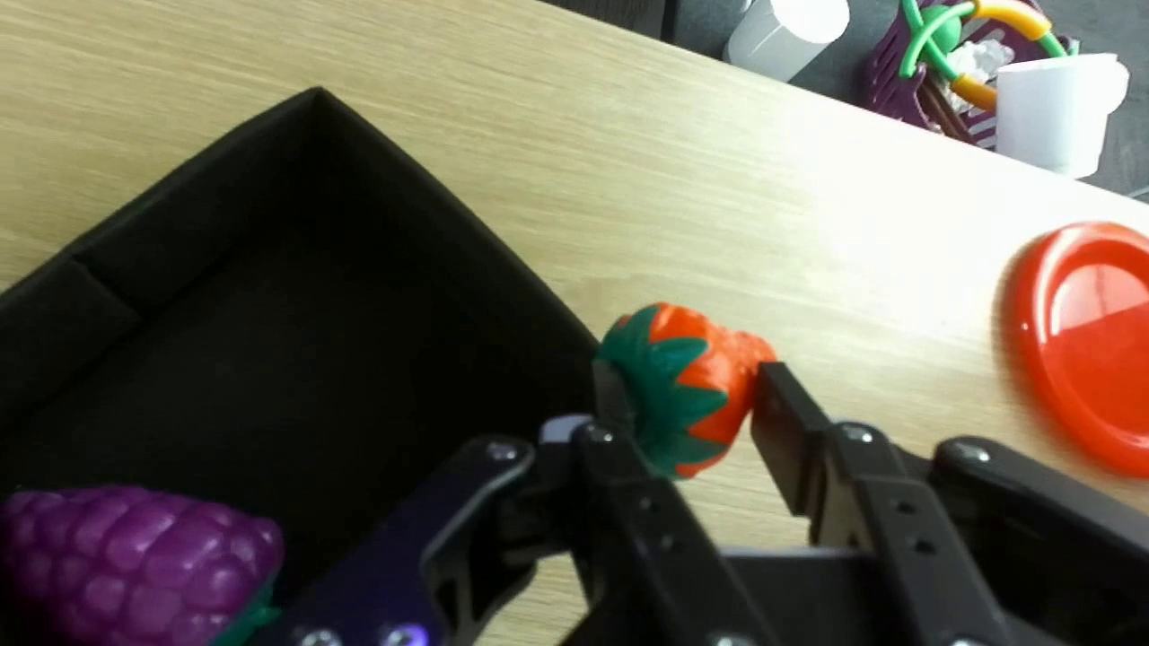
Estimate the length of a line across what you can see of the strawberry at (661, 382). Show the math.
Real span ≈ 4.0 cm
Endpoints: (598, 351), (742, 422)
Span in the image = √((742 - 598)² + (422 - 351)²) = 161 px
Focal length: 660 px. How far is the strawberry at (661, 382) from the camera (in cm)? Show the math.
Depth = focal length · real span / span in the image = 660 · 4.0 / 161 = 16.4 cm
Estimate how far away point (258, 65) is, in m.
0.251
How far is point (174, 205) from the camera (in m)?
0.185
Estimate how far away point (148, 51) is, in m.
0.240
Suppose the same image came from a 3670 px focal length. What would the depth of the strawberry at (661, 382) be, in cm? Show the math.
Depth = focal length · real span / span in the image = 3670 · 4.0 / 161 = 91.2 cm
